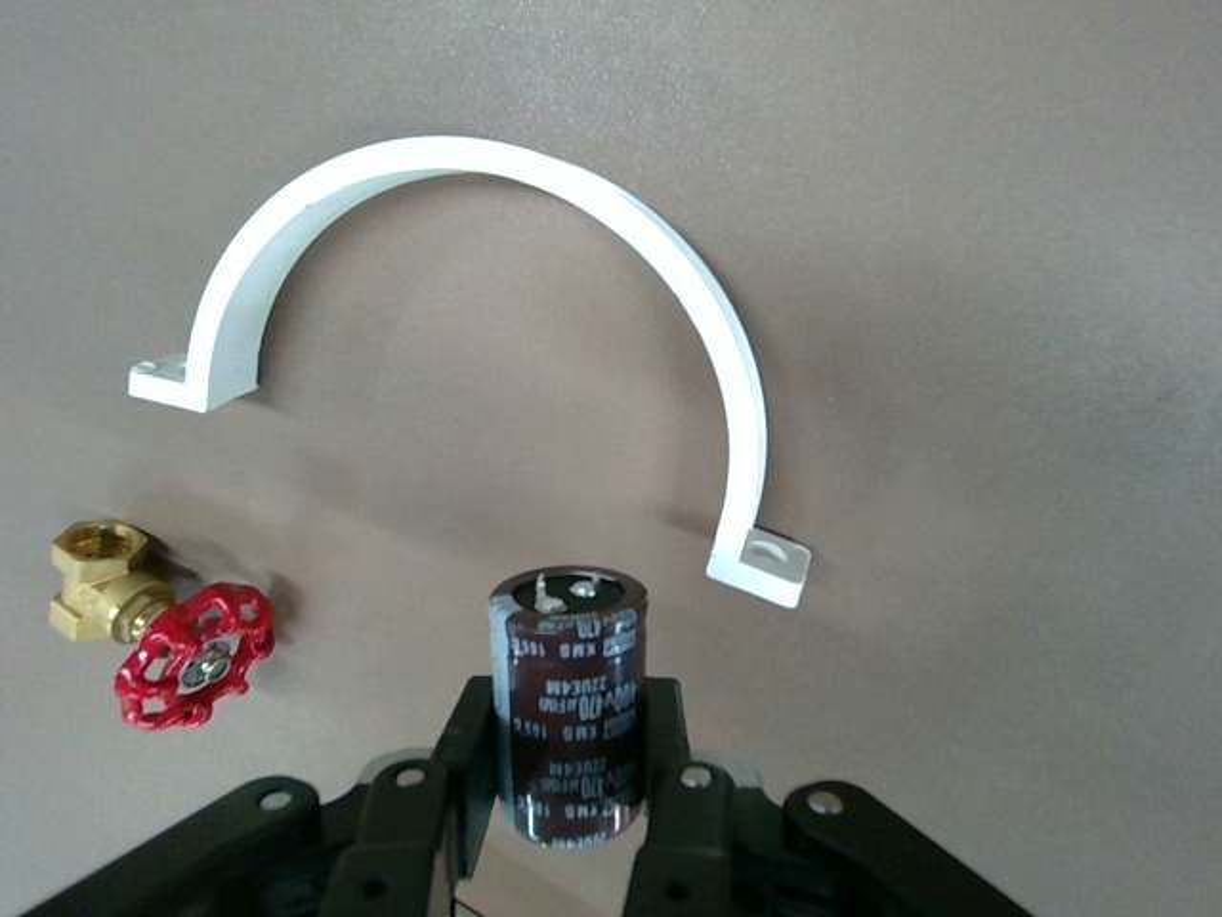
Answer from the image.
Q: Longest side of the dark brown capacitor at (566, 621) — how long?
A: 2.1 in
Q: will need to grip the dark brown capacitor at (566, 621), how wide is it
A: 1.1 in
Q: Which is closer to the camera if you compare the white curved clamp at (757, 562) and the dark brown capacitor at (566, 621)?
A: the dark brown capacitor
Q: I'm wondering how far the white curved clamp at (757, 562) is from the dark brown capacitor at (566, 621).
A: 3.1 in
